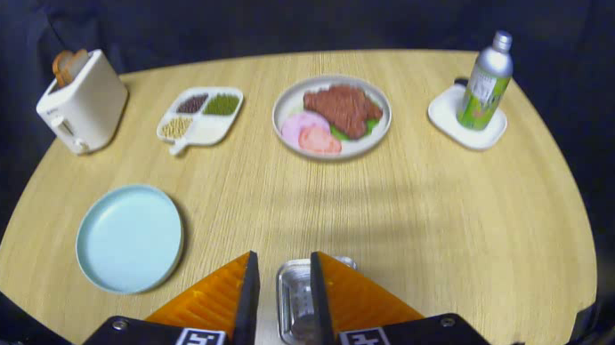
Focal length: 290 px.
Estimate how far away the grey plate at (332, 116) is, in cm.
49.5
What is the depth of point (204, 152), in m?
0.50
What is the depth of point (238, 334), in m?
0.07
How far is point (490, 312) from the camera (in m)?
0.22
